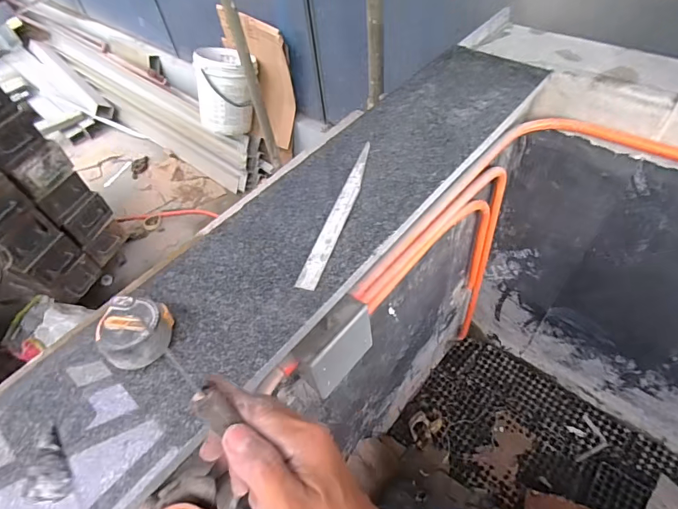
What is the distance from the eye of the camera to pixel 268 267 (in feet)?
1.692

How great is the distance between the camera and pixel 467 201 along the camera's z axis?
0.778m

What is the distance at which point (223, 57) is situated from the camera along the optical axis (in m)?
2.270

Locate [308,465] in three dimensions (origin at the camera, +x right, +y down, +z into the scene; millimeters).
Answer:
(-18, 125, 241)

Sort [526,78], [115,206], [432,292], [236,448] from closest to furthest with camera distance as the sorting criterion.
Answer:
[236,448] < [526,78] < [432,292] < [115,206]

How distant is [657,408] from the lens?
1.200m

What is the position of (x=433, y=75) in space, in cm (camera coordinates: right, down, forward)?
(17.8, -33.9, 76.8)

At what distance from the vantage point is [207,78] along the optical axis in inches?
80.96

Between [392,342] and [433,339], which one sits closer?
[392,342]

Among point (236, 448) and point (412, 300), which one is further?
point (412, 300)

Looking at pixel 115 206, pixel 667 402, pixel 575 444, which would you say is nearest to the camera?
pixel 667 402

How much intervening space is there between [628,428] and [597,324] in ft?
1.490

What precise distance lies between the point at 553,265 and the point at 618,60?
1.718 feet

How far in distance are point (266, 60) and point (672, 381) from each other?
6.736 ft

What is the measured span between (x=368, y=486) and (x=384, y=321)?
683mm

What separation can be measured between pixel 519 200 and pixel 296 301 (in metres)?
0.794

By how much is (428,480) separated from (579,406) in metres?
0.593

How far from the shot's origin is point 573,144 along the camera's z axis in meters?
0.850

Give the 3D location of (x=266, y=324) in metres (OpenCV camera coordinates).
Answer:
(-0.083, 0.080, 0.463)

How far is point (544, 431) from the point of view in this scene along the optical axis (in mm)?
1376

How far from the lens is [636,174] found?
80.9 cm

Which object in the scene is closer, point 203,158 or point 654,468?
point 654,468

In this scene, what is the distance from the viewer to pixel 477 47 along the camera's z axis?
88.0 centimetres
